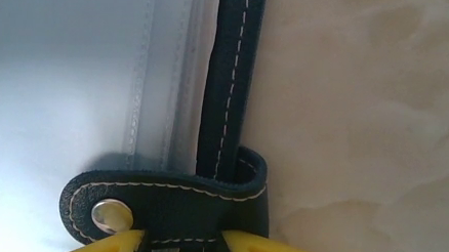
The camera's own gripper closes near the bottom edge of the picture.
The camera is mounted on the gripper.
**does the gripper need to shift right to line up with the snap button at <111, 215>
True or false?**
false

